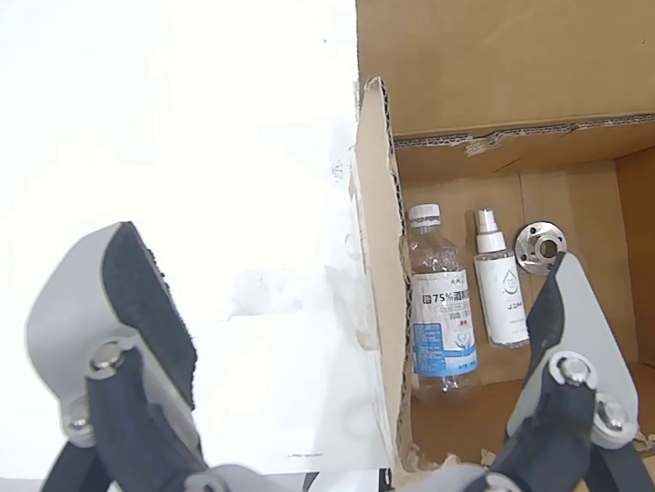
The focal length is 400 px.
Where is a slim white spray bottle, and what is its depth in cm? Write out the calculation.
Position in the image: (502, 294)
Opposite edges: (484, 208), (511, 347)
Size in the image = sqrt((511 - 484)**2 + (347 - 208)**2) = 142 px
Actual size ~ 14.0 cm
Distance = focal length * actual size / size in the image = 400 * 14.0 / 142 = 39.4 cm
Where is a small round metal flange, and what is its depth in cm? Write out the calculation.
Position in the image: (537, 240)
Opposite edges: (520, 268), (555, 225)
Size in the image = sqrt((555 - 520)**2 + (268 - 225)**2) = 55 px
Actual size ~ 5.6 cm
Distance = focal length * actual size / size in the image = 400 * 5.6 / 55 = 40.7 cm
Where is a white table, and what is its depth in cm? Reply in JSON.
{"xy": [161, 82], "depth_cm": 41.5}
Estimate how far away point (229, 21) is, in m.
0.42
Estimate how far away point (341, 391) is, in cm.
41.6
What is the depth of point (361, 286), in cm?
42.0
